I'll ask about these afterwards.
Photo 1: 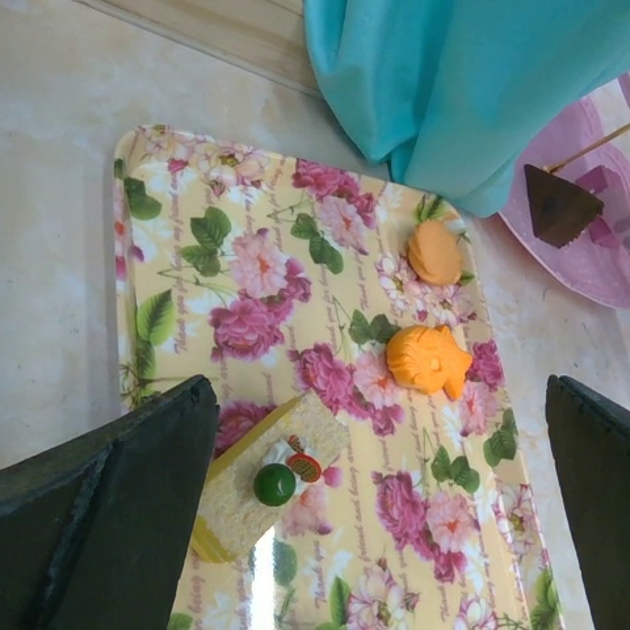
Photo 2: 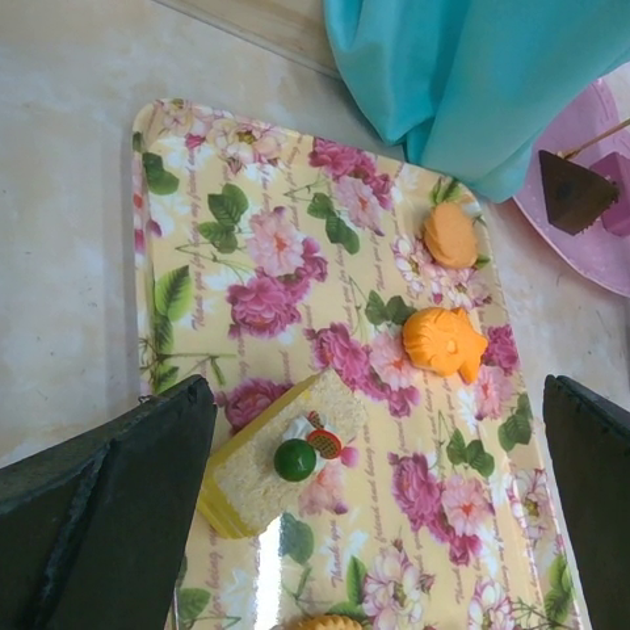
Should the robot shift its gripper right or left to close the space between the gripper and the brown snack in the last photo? right
